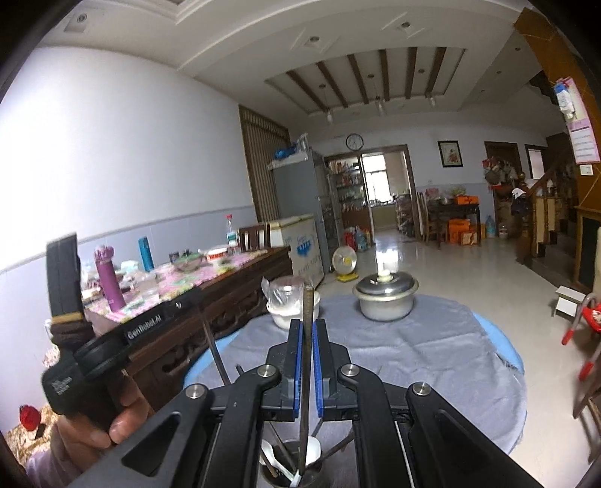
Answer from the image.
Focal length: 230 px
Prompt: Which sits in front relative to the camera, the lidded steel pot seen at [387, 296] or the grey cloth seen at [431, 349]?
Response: The grey cloth is nearer.

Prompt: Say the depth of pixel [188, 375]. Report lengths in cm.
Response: 53.6 centimeters, roughly.

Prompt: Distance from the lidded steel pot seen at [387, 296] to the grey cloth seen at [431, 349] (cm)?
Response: Somewhere around 20.8 centimeters.

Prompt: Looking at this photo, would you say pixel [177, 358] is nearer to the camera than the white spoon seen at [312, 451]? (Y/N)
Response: N.

